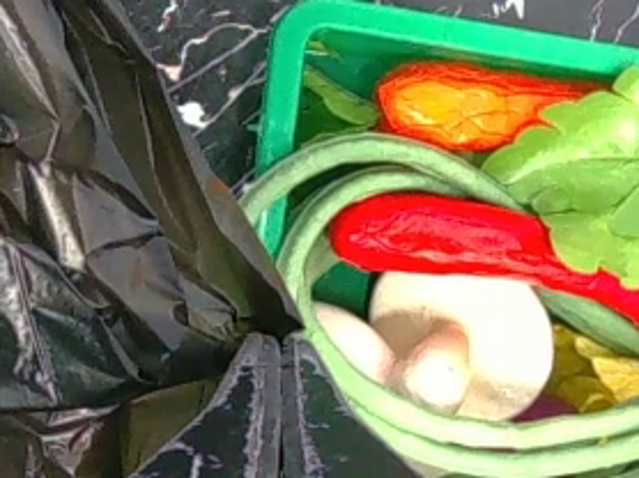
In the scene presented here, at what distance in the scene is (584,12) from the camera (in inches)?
16.46

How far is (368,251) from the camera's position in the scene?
0.348 m

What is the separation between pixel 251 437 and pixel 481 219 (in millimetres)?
264

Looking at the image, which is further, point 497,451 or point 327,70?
point 327,70

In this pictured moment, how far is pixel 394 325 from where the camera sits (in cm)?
38.1

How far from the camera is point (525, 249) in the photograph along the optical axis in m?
0.349

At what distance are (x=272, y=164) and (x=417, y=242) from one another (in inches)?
2.57

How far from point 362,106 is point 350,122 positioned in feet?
0.044

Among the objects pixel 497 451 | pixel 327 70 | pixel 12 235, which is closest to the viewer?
pixel 12 235

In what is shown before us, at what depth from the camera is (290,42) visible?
0.318m

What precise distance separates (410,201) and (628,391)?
0.135 m

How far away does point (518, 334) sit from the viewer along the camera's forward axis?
366 mm

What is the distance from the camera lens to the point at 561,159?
36.5 cm

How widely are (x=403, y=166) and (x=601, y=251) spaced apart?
8.1 centimetres

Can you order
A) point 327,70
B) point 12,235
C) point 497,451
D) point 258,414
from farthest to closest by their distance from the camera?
point 327,70
point 497,451
point 12,235
point 258,414

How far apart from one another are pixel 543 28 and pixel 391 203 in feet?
0.418

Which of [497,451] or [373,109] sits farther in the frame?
[373,109]

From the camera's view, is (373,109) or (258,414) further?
(373,109)

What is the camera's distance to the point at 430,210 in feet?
1.148

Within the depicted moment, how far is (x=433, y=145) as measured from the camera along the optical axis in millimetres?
347

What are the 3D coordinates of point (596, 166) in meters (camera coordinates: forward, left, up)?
(0.364, -0.111, 0.029)

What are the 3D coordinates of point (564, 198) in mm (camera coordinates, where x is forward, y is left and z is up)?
(359, -96, 16)

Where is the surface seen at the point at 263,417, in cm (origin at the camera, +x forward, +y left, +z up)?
(10.5, 0.7, -2.1)
